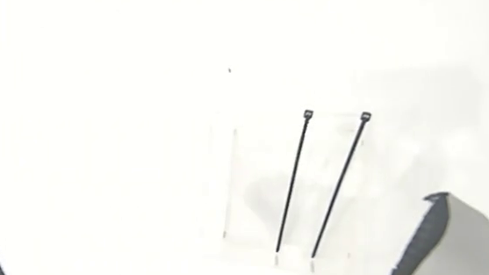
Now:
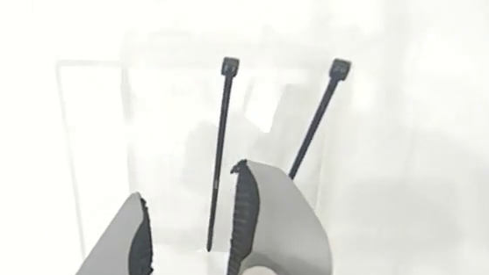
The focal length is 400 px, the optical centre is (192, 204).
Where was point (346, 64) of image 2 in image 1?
[369, 115]
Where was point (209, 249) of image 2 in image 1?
[276, 250]
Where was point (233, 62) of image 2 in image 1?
[310, 112]
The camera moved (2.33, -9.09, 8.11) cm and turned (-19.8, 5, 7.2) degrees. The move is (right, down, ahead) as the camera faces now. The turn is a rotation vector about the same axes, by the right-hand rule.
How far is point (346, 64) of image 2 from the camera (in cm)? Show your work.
Same point in image 1: (369, 115)
Lens distortion: small
With the camera's turn undone = (369, 115) rotated by (19.8, -5, -7.2) degrees = (330, -66)
Shift in y = -66 - 64 = -130 px
Pixels from centre = -66 - 204 = -270 px
Depth = (focal length × move down - pixels from centre × move ahead) / shift = (400 × (-9.09) - (-270) × 8.11) / (-130) = (-3636 - (-2189.7)) / (-130) = -1446.3 / (-130) = 11.1 cm
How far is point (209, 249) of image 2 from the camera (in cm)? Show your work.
Same point in image 1: (276, 250)
Lens distortion: small
With the camera's turn undone = (276, 250) rotated by (19.8, -5, -7.2) degrees = (238, 102)
Shift in y = 102 - 249 = -147 px
Pixels from centre = 102 - 204 = -102 px
Depth = (focal length × move down - pixels from centre × move ahead) / shift = (400 × (-9.09) - (-102) × 8.11) / (-147) = (-3636 - (-827.22)) / (-147) = -2808.78 / (-147) = 19.1 cm
